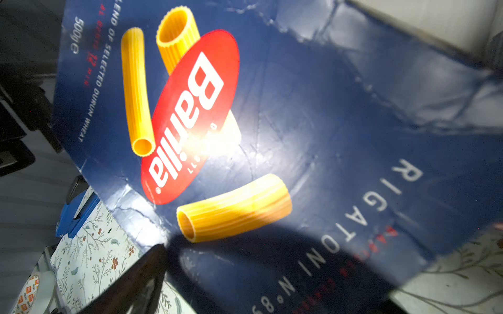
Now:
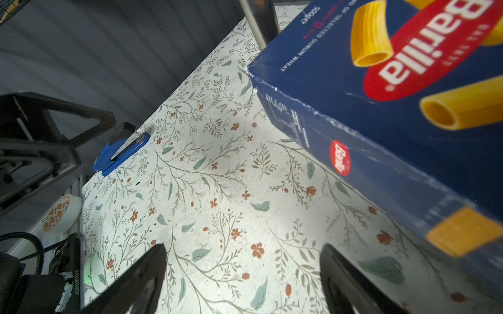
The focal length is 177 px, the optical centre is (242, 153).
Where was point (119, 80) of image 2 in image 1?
hidden
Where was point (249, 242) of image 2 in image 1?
hidden
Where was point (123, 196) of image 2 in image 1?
[98, 248]
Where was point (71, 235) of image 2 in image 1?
[52, 311]
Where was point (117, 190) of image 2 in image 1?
[90, 246]
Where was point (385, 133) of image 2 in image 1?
moved
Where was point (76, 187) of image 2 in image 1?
[43, 262]
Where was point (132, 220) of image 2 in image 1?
[114, 267]
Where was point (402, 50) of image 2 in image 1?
moved
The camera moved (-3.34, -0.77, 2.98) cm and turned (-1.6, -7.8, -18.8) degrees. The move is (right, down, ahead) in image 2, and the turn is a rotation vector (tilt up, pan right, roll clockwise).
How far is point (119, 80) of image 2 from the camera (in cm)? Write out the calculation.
Same point in image 1: hidden, so can't triangulate
Depth ≈ 47.3 cm
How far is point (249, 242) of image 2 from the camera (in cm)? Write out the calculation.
Same point in image 1: hidden, so can't triangulate
Depth ≈ 22.0 cm
